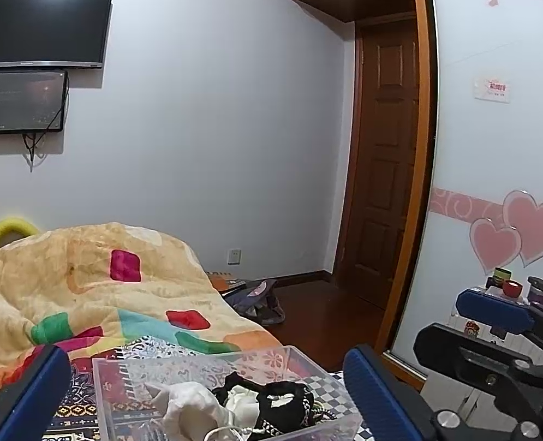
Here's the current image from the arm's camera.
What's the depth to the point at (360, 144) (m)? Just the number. 2.30
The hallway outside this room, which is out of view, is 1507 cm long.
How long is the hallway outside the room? The hallway is 1507 cm long.
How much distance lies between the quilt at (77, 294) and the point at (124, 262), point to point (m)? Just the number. 0.16
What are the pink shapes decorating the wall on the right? Hearts
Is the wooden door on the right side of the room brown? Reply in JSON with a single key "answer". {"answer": "yes"}
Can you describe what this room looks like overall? It is an indoor room with pale walls, a dark screen mounted high on the left and a wooden door on the right. A colourful patterned cover is heaped up on the left, with a clear plastic box holding cloth items in front of it. Parts of a black and blue gripper show along the edges.
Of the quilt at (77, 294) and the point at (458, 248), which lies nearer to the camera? quilt at (77, 294)
